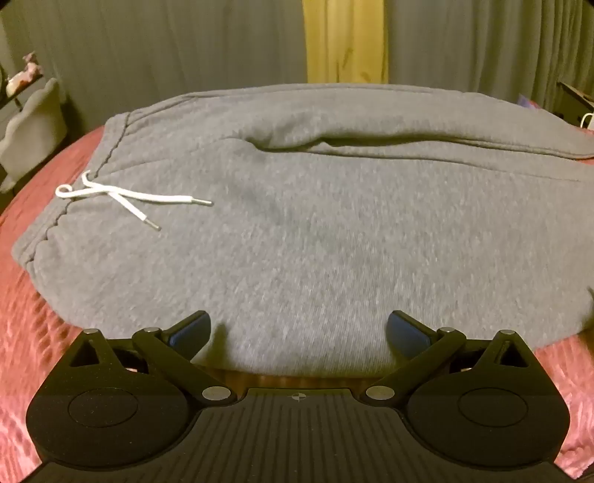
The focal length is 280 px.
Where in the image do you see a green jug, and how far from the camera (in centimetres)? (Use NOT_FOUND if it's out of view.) NOT_FOUND
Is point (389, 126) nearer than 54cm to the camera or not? yes
